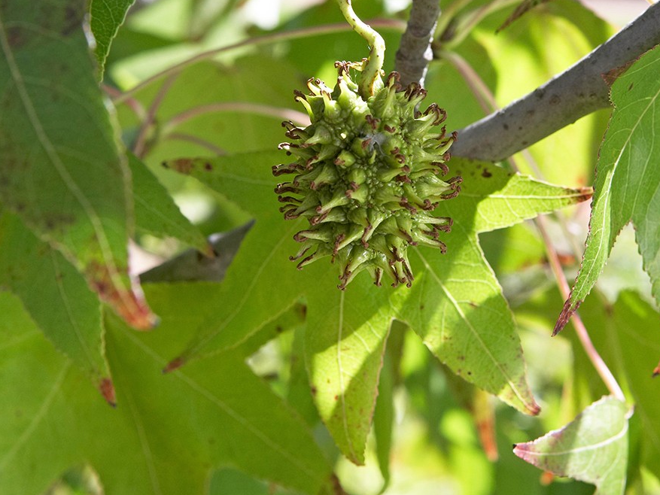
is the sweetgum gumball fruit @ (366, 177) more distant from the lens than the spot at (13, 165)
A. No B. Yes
B. Yes
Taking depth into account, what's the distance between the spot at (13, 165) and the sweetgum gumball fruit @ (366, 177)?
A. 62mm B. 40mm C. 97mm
A. 62mm
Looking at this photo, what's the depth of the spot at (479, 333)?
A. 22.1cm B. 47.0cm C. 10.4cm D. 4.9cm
A. 22.1cm
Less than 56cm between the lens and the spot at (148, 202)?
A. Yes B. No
A. Yes
